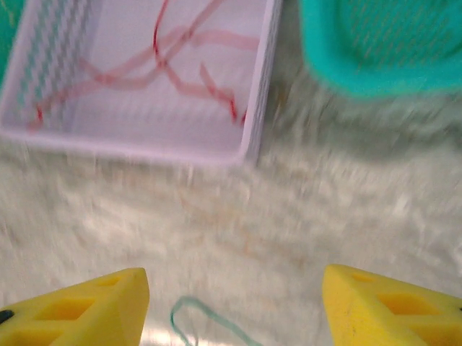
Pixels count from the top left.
Versus the lilac plastic basket located at (151, 124), is the teal basket located at (371, 48) further right or further left in the image? Return JSON.
=> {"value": "right"}
Moving the teal basket located at (371, 48) toward the lilac plastic basket located at (151, 124): up or down, as seen in the picture? Return JSON.
=> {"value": "down"}
Looking at this image, if the gripper moves 200 millimetres forward, will the fingertips stop short of the lilac plastic basket located at (151, 124)? Return JSON.
=> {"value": true}
